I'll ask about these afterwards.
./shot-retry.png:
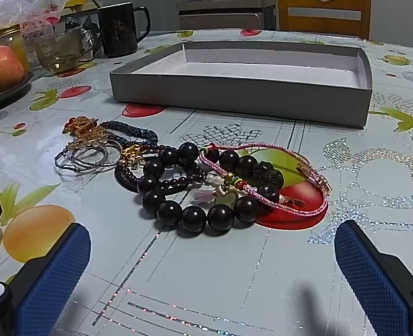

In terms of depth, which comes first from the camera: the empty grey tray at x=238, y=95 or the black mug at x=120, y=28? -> the empty grey tray
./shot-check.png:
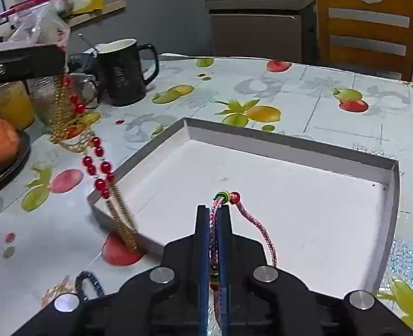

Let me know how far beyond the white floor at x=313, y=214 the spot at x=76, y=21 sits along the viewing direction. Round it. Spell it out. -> sixty-eight centimetres
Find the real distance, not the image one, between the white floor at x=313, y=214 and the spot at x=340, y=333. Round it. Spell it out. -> twenty-four centimetres
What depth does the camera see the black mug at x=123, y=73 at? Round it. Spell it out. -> fifty-three centimetres
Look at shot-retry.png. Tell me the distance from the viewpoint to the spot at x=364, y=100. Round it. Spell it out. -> twenty-three centimetres
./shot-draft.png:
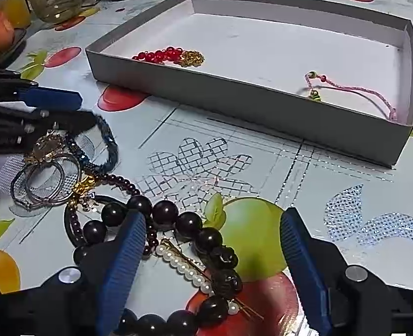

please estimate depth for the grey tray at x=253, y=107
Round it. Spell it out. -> twenty centimetres
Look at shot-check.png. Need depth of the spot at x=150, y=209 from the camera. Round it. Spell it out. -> thirty-four centimetres
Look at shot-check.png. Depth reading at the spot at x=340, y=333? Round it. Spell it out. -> seven centimetres
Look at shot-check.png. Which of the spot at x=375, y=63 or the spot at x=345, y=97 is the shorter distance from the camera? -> the spot at x=345, y=97
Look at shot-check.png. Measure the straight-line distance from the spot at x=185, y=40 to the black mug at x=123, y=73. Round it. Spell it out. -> one hundred thirteen centimetres
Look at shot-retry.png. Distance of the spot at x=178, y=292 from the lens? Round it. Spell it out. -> thirteen centimetres
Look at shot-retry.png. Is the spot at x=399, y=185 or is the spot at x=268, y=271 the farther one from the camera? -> the spot at x=399, y=185
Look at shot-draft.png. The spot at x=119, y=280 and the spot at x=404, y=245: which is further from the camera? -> the spot at x=404, y=245
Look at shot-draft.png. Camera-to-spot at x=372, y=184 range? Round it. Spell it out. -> seventeen centimetres
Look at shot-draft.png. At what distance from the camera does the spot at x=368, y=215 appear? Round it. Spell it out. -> sixteen centimetres
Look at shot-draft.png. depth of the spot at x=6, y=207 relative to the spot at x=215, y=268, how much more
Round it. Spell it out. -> five centimetres
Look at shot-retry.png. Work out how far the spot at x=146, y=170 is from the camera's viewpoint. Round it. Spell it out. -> twenty centimetres
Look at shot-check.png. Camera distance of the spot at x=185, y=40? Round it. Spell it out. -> one hundred fifty-four centimetres
